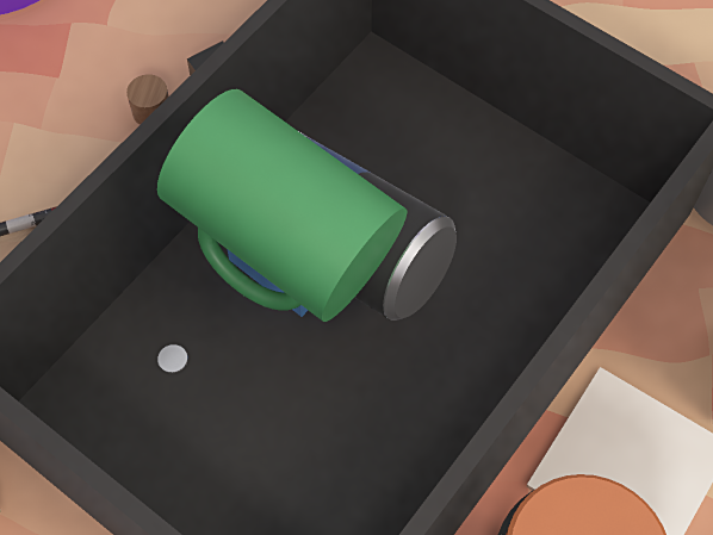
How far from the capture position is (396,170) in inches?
31.65

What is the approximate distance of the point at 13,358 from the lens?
0.694 m

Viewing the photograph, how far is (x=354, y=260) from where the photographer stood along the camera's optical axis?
0.594m

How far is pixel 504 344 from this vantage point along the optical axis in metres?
0.748

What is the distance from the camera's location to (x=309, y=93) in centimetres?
82.8

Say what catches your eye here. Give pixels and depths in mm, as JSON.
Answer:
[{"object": "coin", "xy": [172, 359], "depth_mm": 741}, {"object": "mug", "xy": [277, 207], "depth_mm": 597}, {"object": "cylinder", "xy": [146, 95], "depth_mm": 805}, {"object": "tile", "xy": [637, 450], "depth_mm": 717}]

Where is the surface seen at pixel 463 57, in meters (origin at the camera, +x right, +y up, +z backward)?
(0.070, 0.138, -0.807)

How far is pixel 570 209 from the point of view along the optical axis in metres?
0.791

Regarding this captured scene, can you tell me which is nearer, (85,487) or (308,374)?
(85,487)

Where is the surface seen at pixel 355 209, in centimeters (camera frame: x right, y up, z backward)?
(0.0, 2.8, -59.8)

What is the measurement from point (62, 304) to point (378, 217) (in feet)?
0.705

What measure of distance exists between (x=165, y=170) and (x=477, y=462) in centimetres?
21.1

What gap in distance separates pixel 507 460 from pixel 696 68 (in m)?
0.319

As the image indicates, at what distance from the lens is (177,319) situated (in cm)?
75.5

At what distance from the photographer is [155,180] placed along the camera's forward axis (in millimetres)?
713

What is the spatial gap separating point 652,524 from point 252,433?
0.260 meters
